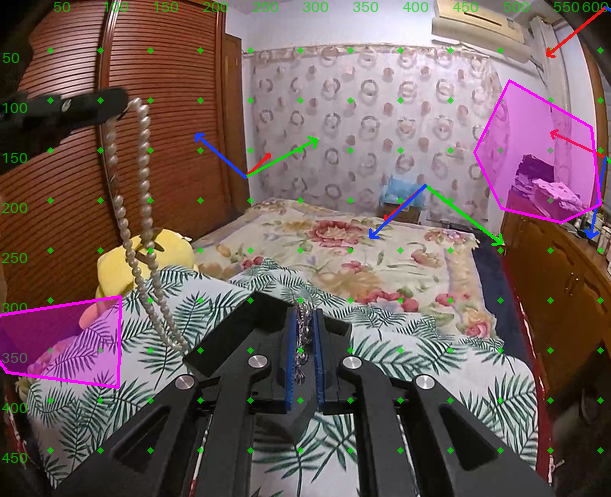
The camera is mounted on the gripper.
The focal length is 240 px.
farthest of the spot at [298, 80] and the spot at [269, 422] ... the spot at [298, 80]
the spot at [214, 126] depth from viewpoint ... 42.7 in
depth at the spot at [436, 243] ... 41.8 in
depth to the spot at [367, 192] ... 77.8 in
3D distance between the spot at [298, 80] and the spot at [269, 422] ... 89.4 in
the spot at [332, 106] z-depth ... 66.7 in
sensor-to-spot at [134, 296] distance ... 14.2 in
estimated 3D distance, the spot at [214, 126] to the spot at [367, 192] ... 54.6 in
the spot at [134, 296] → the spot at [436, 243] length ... 48.3 in
